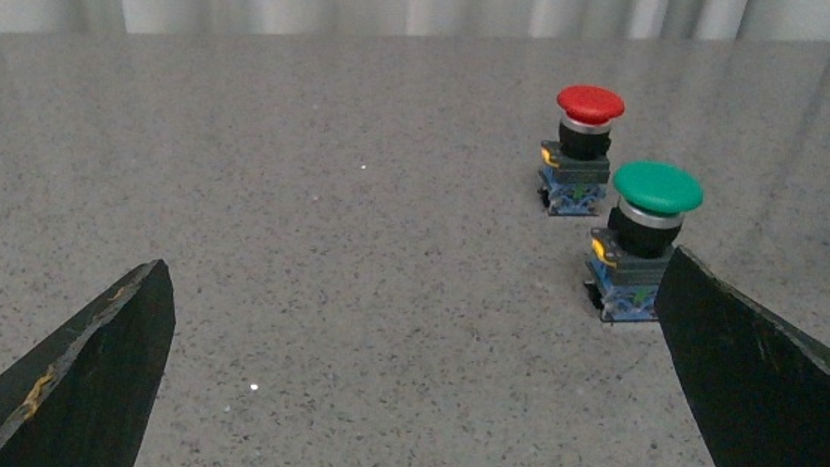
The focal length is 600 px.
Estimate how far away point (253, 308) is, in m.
0.304
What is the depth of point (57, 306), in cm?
30.4
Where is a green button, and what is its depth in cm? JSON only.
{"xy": [659, 188], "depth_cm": 26.9}
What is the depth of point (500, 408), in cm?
25.4
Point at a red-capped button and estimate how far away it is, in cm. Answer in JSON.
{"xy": [588, 103], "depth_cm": 34.4}
